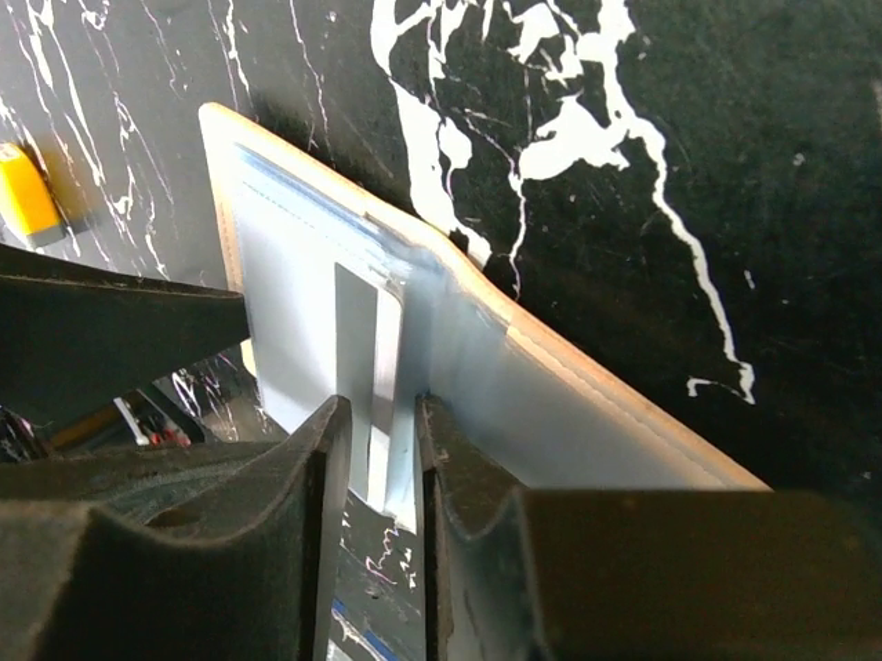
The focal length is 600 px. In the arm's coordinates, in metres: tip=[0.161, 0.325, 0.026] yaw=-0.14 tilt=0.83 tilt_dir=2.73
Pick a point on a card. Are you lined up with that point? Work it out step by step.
Card: at (354, 337)
Spot straight below the gripper: (380, 405)
Error right in the image ≈ -0.009 m
Error up in the image ≈ 0.016 m
Image right, in the arm's axes = (cos(yaw), sin(yaw)) = (cos(-0.14), sin(-0.14)) = (0.990, -0.140)
Image up, in the arm's axes = (-sin(yaw), cos(yaw)) = (0.140, 0.990)
Move = error right × image right + error up × image up = -0.009 × (0.990, -0.140) + 0.016 × (0.140, 0.990) = (-0.007, 0.017) m
New position = tip + move = (0.161, 0.325) + (-0.007, 0.017) = (0.154, 0.342) m
Length of the move = √((-0.007)² + 0.017²) = 0.018 m
Lined up (within 0.02 m)? 0.018 < 0.02, so yes
